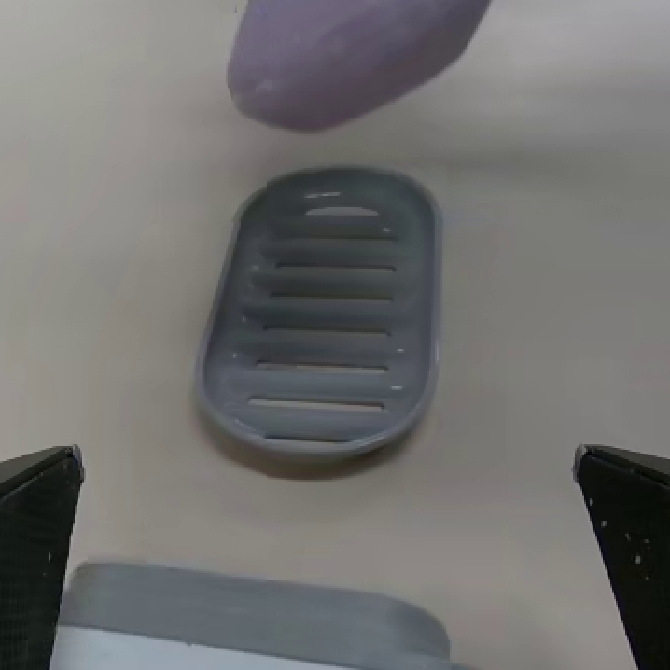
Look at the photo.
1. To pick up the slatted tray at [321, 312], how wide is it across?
5.7 centimeters
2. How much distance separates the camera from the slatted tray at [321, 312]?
18.4 centimeters
